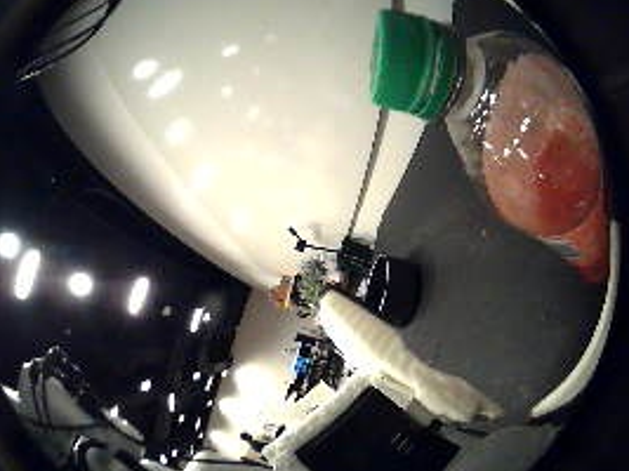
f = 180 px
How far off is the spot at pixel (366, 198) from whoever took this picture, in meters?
0.927 meters
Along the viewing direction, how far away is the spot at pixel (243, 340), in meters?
5.951 meters
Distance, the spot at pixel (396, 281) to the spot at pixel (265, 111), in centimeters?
73.6 centimeters
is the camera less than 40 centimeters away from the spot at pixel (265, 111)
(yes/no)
no
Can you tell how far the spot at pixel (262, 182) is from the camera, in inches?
40.5 inches
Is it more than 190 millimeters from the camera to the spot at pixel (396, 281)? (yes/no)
yes
